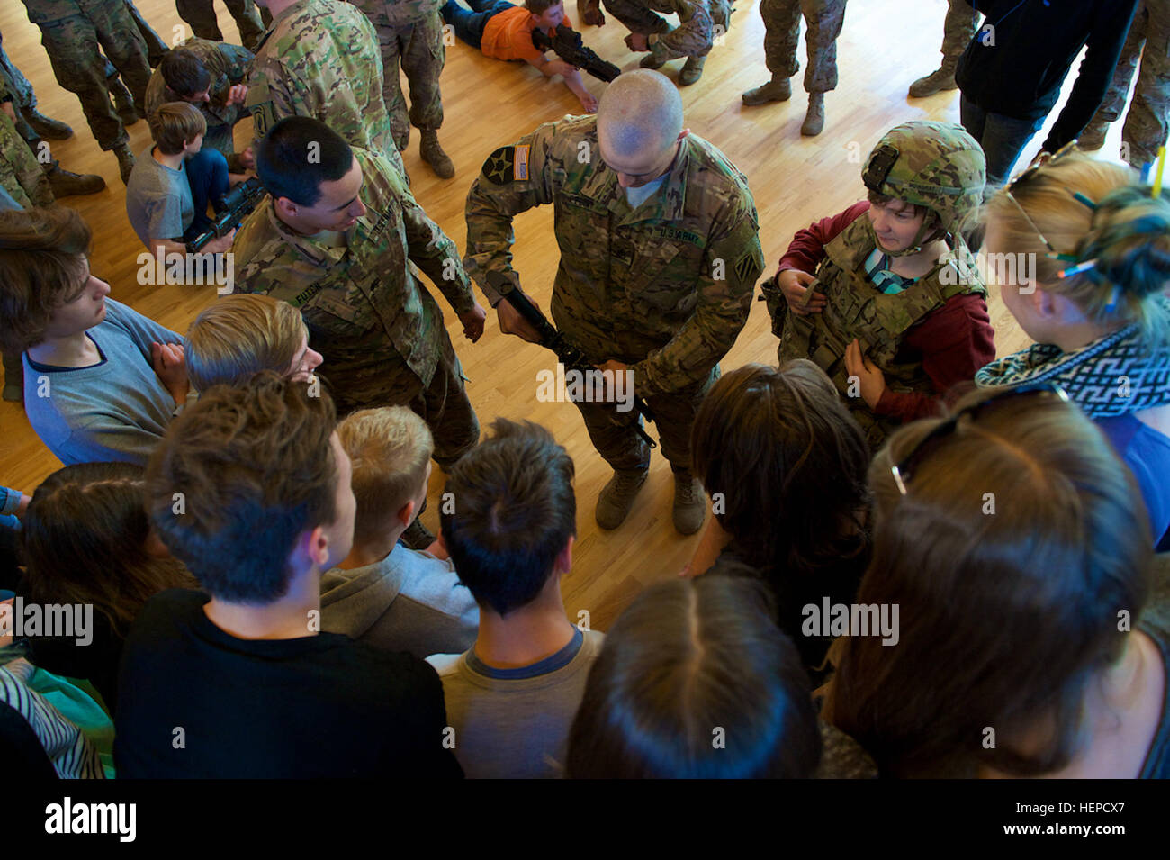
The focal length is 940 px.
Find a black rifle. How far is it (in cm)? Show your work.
Location: (558, 342)
Opposite edges: (488, 274), (656, 442)
Size in pixels = sqrt((656 - 488)^2 + (442 - 274)^2) = 238 px
Physical size: about 62.8 cm
Distance from the camera = focal length * physical size / size in pixels = 940 * 62.8 / 238 = 248.0 cm
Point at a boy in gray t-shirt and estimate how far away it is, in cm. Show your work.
Location: (515, 605)
Opposite edges: (511, 422), (515, 777)
Size in pixels = sqrt((515 - 511)^2 + (777 - 422)^2) = 355 px
Physical size: about 54.0 cm
Distance from the camera = focal length * physical size / size in pixels = 940 * 54.0 / 355 = 143.0 cm
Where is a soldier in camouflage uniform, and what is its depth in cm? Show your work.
Location: (628, 265)
Opposite edges: (607, 89), (681, 531)
Size in pixels = sqrt((681 - 607)^2 + (531 - 89)^2) = 448 px
Physical size: about 106.6 cm
Distance from the camera = focal length * physical size / size in pixels = 940 * 106.6 / 448 = 223.7 cm
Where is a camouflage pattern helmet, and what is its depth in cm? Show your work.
Location: (931, 170)
Opposite edges: (874, 148), (982, 190)
Size in pixels = sqrt((982 - 874)^2 + (190 - 148)^2) = 116 px
Physical size: about 23.0 cm
Distance from the camera = focal length * physical size / size in pixels = 940 * 23.0 / 116 = 186.4 cm
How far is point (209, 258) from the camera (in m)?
3.487
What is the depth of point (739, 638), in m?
1.131
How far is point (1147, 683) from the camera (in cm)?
120.3
